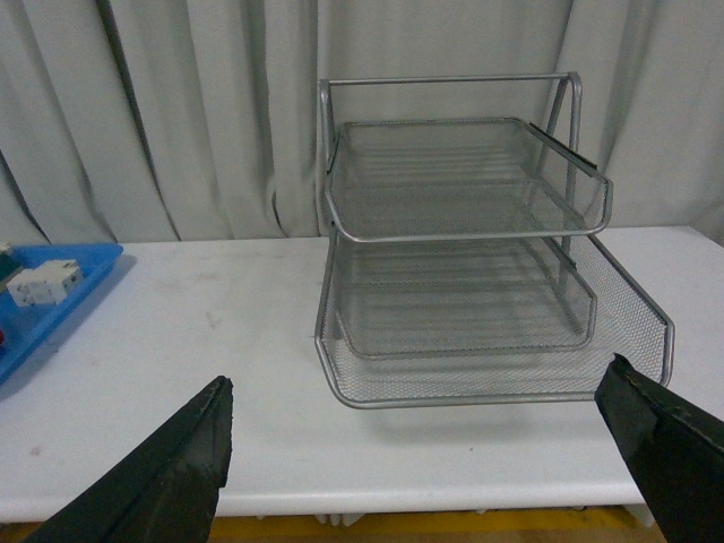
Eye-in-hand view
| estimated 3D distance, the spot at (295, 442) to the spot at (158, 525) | 361mm. |
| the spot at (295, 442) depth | 412mm. |
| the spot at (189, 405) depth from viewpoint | 86mm. |
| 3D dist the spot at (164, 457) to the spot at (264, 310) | 529mm. |
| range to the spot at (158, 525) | 70mm. |
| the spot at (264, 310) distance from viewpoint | 592mm. |
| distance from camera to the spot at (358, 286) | 623mm. |
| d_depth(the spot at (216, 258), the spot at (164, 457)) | 645mm. |
